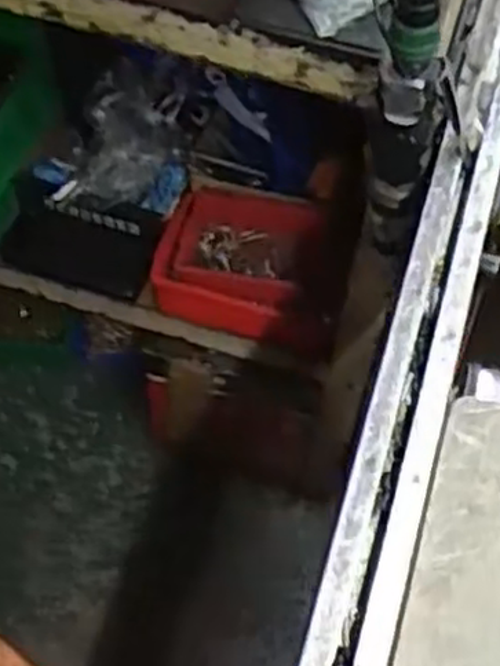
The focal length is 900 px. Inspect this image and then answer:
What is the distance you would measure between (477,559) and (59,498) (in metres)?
0.873

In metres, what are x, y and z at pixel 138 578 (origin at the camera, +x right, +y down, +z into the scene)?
(-0.148, 0.327, 1.195)

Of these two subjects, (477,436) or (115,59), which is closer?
(477,436)

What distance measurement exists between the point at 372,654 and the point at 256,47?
1.304ft

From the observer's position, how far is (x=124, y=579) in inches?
47.15

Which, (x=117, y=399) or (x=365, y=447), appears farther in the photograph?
(x=117, y=399)

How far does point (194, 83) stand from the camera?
0.965 metres

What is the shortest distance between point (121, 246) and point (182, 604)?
0.492 m

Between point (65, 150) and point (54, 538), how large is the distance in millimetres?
535

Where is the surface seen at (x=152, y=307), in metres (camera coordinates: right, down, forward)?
(-0.104, -0.027, 0.953)

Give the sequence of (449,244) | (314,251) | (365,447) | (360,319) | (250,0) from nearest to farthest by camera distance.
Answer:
(365,447) < (449,244) < (250,0) < (360,319) < (314,251)

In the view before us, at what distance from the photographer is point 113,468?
1.255 m

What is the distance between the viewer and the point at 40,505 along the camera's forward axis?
123.3 cm

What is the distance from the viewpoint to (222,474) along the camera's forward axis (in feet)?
4.040

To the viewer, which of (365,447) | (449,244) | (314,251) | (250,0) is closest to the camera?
(365,447)

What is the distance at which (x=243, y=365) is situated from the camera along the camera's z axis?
0.989 m

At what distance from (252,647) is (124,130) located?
65.2cm

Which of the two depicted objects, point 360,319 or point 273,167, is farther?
point 273,167

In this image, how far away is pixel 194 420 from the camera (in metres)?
1.145

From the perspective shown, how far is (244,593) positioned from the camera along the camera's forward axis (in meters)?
1.169

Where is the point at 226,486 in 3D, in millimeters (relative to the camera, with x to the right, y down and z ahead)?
(-32, 210, 1228)

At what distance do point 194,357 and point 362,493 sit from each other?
0.554 metres

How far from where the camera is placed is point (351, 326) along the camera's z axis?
0.847 m
